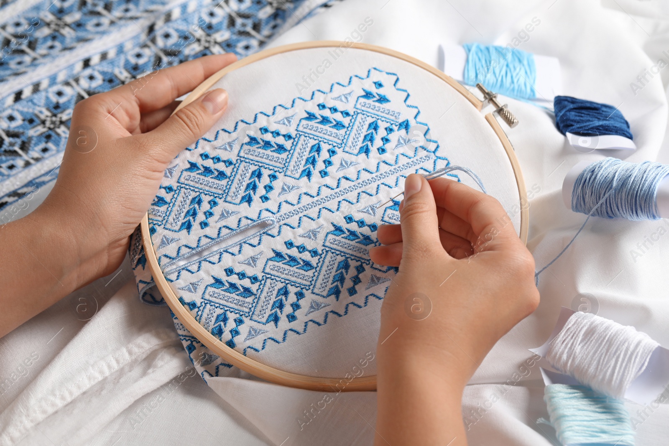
Prompt: How wide must the gripper open to fit around the white thread spool at (601, 353) (centimeters)? A rough figure will do.
Response: I'd say 5 cm.

Prompt: How wide must the gripper open to fit around the embroidery hoop at (239, 356) (centimeters)? A rough figure will do.
Response: I'd say 18 cm.

Prompt: How far is the white thread spool at (601, 353) away from the metal hoop tightening screw at (497, 106) (centimeters)? A rough figure will do.
Response: I get 14 cm.

Prompt: Give an estimate of the distance between the blue embroidery floss skein at (588, 118) and the pale blue thread skein at (501, 70). Use centimeters. A rough figure will do.
Response: Approximately 7 cm.

